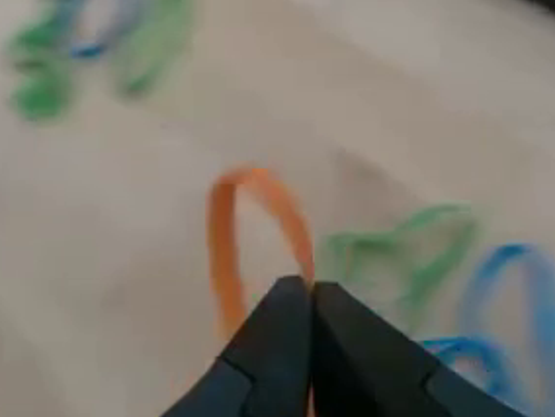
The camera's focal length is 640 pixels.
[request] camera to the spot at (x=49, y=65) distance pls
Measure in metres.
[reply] 0.395
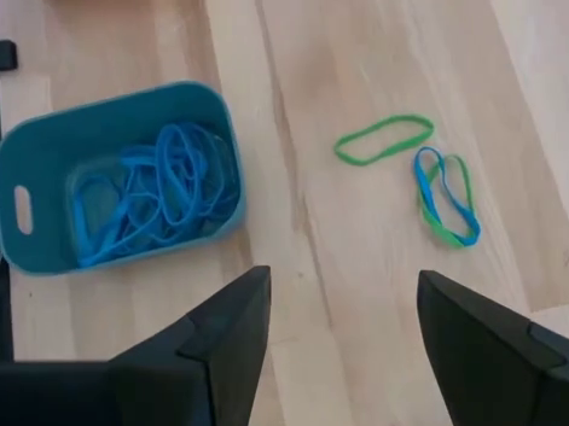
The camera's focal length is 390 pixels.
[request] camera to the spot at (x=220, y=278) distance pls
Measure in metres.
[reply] 0.292
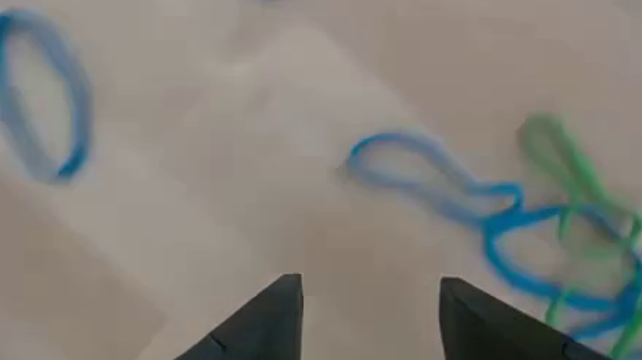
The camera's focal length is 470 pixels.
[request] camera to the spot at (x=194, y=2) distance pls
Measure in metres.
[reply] 0.221
